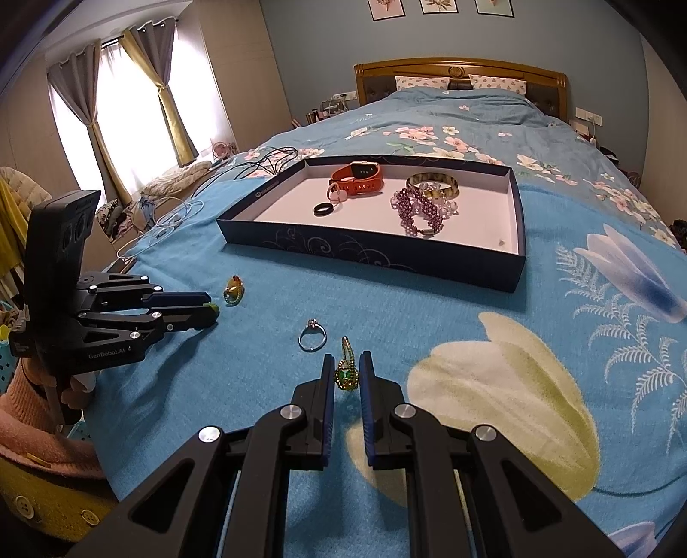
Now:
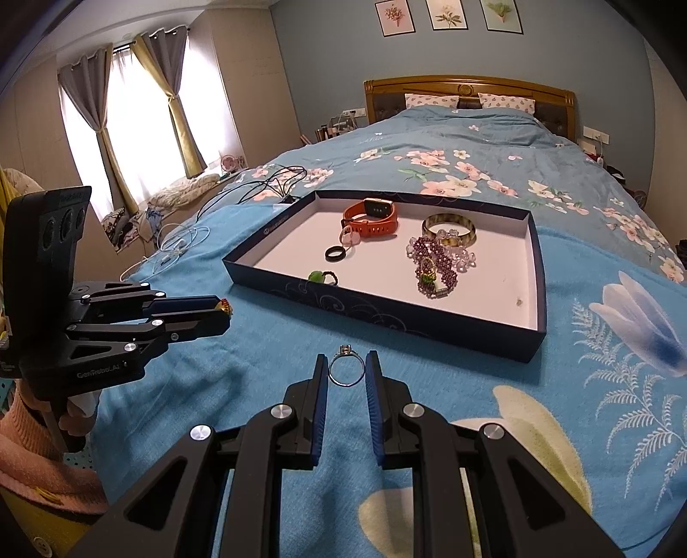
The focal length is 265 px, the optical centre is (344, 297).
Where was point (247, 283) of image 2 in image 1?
[240, 240]
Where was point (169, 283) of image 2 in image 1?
[165, 251]
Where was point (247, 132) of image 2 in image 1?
[237, 118]
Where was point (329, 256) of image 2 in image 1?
[317, 211]
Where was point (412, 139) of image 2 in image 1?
[401, 117]
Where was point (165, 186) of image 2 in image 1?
[158, 176]
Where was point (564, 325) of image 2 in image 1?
[548, 263]
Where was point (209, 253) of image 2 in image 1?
[203, 220]
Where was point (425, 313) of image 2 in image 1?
[407, 243]
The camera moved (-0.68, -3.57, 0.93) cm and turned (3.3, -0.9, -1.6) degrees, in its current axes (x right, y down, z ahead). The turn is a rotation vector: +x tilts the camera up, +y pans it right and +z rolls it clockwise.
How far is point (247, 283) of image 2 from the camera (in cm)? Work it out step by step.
In image 1: (240, 240)
Lens distortion: too large to triangulate
Depth ≈ 26.0 cm
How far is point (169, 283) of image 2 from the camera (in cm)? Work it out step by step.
In image 1: (165, 251)
Lens distortion: too large to triangulate
Depth ≈ 31.7 cm
